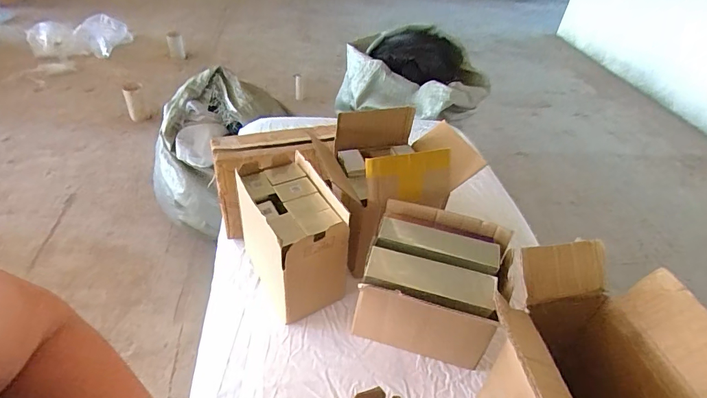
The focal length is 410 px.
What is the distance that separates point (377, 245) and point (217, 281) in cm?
40.5

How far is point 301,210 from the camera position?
0.75 metres

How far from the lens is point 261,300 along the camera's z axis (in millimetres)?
821

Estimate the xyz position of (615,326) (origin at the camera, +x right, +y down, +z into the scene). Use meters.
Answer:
(0.336, 0.164, 0.525)

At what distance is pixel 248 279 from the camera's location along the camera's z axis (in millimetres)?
854

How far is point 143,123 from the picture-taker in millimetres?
2336

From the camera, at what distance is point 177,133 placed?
1.41 m

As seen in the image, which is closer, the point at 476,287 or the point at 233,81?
the point at 476,287

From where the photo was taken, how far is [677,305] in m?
0.48

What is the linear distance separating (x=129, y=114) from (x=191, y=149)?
53.77 inches

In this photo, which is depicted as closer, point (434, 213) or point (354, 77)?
point (434, 213)

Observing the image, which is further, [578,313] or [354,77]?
[354,77]

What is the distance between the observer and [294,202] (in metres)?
0.77

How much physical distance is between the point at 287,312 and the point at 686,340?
1.901 ft

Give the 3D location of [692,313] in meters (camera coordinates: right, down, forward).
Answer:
(0.388, 0.132, 0.469)

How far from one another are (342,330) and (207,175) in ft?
2.69

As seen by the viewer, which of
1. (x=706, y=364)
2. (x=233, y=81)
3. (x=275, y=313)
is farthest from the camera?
(x=233, y=81)

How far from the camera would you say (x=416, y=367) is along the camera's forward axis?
0.73 meters

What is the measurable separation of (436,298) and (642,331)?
0.815 feet

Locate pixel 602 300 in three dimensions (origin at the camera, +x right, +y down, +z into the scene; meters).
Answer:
(0.327, 0.133, 0.538)

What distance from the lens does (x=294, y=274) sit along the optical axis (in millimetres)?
698

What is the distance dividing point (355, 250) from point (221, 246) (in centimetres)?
32.2

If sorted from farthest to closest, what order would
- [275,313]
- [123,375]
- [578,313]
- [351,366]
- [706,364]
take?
[275,313]
[351,366]
[578,313]
[706,364]
[123,375]
